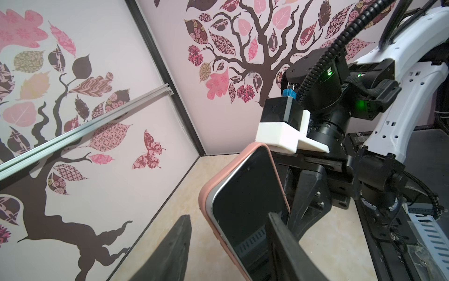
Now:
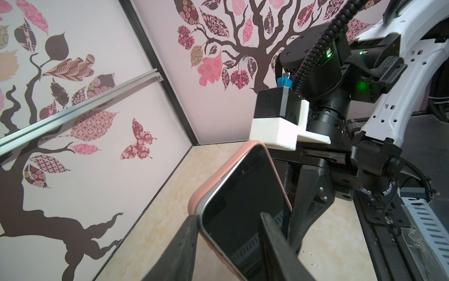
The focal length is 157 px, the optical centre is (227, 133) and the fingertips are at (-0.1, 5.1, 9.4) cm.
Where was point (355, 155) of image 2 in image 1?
[350, 163]
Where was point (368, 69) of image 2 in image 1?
[366, 89]
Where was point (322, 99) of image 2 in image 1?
[323, 113]
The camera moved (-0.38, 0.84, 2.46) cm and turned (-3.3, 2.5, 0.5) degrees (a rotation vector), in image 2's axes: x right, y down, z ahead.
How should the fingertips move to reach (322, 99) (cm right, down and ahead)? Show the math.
In image 1: (323, 113)
Lens distortion: small
With the camera's turn undone = (323, 113) rotated by (3.3, -2.5, -0.5) degrees = (314, 104)
Disparity in x = 314 − 322 = -8 px, too small to triangulate
Depth ≈ 20.2 cm
Right of the camera ≈ 12.3 cm
Down from the camera ≈ -4.1 cm
Offset = (right, down, depth) − fingertips = (12.3, -4.1, 20.2) − (-0.1, 5.1, 9.4) = (12.4, -9.2, 10.8) cm
Would closing now pinch that exact spot? no
